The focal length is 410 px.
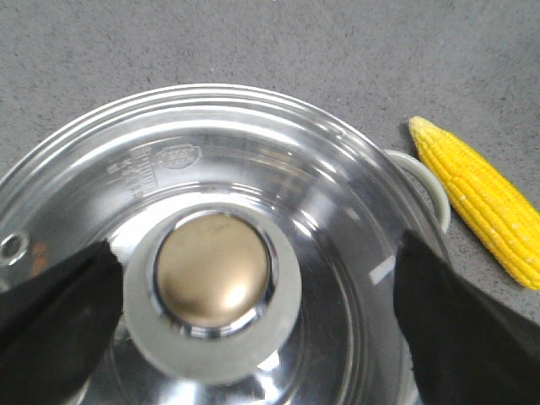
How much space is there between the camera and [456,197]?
37.1cm

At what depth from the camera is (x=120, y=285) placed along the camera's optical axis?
9.9cm

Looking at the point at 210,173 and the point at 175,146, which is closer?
the point at 175,146

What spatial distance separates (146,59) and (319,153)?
0.868 feet

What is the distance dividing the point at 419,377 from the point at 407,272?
23 mm

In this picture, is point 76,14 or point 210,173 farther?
point 76,14

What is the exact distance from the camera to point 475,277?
36.3cm

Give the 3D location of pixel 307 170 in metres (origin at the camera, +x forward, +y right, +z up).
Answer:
(0.253, 0.023, 0.008)

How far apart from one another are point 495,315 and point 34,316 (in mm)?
78

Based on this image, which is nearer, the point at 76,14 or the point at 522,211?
the point at 522,211

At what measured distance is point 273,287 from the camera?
0.155 meters

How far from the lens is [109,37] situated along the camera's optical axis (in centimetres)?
43.5

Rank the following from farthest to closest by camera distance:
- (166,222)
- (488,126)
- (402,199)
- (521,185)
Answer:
(488,126) → (521,185) → (402,199) → (166,222)

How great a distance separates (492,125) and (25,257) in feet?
1.441

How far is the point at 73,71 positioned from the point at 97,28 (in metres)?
0.062

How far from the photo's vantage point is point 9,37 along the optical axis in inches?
16.52

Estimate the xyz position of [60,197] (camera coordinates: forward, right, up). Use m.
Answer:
(0.222, -0.112, -0.007)

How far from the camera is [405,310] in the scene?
9.8cm

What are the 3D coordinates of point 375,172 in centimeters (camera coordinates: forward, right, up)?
(23.4, 5.9, 0.6)

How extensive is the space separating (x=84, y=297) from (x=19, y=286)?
1.2 cm

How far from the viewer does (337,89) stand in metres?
0.441

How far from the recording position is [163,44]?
440 millimetres

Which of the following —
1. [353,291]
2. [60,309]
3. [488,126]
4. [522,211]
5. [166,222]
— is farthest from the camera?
[488,126]
